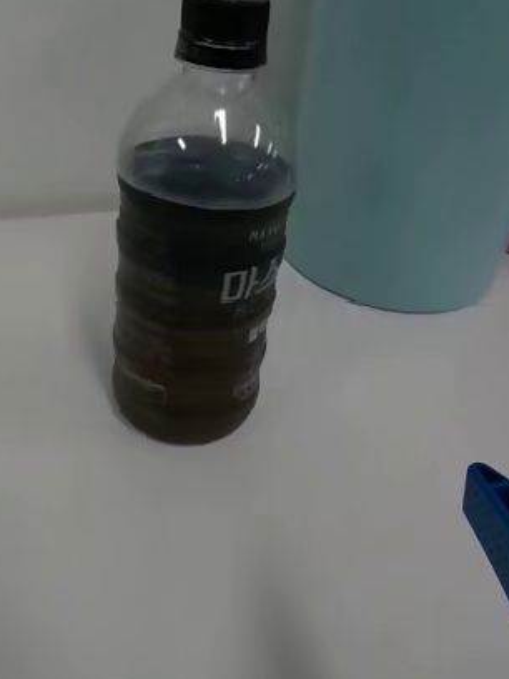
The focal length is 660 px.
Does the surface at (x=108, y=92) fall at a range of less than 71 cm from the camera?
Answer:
yes
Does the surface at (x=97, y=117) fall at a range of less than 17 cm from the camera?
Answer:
no
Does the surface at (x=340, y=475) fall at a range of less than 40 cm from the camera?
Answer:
yes
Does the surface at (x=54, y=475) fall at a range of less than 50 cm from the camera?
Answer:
yes
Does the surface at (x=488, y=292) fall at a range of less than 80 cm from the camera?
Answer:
yes
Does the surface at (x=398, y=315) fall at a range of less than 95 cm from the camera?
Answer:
yes
